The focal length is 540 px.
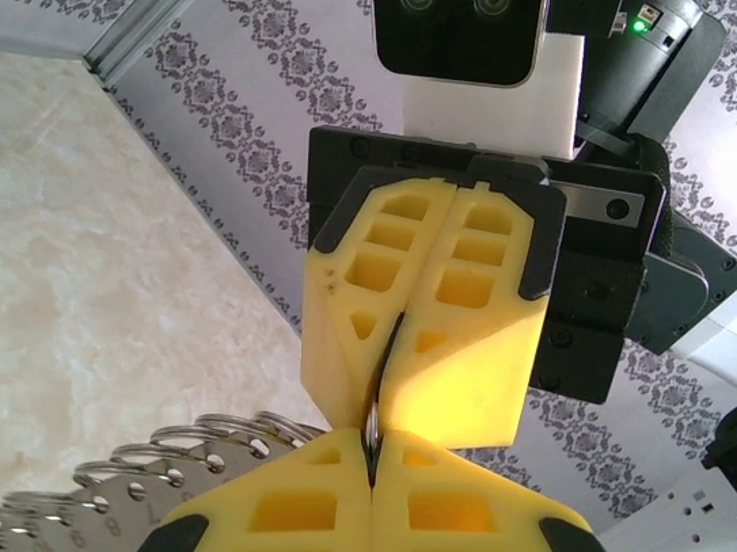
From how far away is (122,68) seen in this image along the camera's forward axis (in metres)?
0.724

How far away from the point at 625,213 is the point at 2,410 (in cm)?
36.9

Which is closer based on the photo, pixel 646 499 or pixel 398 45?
pixel 398 45

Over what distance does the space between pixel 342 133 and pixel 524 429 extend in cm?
71.0

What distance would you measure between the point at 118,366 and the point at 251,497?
16.05 inches

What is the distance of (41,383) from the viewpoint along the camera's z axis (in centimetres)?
36.6

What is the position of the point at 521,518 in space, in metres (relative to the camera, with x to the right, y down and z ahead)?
(0.018, 0.029, 0.064)

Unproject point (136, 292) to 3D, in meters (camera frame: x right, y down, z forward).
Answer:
(-0.216, 0.015, 0.495)

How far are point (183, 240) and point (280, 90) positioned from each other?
0.247 metres

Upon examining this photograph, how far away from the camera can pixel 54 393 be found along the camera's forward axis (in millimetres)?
370

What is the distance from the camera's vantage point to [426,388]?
0.308 ft

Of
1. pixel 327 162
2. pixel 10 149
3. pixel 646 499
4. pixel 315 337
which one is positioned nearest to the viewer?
pixel 315 337

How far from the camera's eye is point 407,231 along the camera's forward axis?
0.396ft

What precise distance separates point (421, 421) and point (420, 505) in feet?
0.080

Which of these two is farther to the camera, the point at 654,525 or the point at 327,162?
the point at 654,525

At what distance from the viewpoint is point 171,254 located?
0.573 meters

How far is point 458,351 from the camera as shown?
0.095m

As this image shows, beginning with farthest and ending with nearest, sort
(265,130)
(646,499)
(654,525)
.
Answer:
(646,499) → (265,130) → (654,525)

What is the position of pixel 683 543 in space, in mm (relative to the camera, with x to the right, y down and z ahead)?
(235, 200, 398)

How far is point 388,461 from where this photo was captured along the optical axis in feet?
0.259

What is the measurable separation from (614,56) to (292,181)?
576 millimetres

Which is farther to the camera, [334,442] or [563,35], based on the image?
[563,35]

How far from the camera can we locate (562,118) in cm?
14.6
